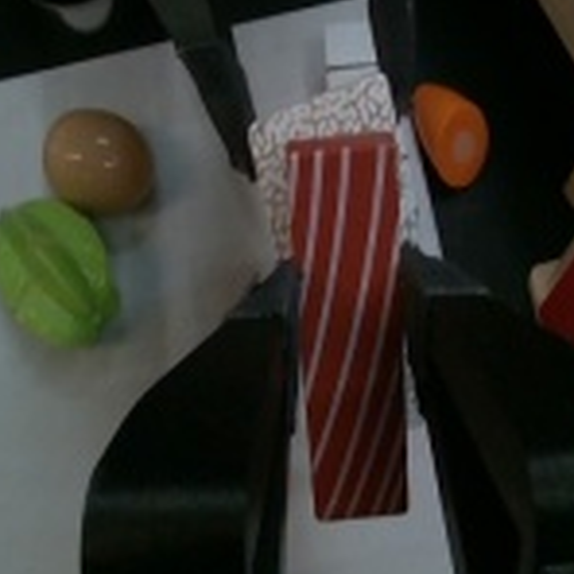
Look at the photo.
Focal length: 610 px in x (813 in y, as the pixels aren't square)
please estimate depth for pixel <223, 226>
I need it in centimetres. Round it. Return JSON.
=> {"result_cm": 34}
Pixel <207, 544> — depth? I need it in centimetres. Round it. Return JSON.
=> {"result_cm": 7}
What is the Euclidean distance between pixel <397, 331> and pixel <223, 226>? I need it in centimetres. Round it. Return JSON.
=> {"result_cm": 21}
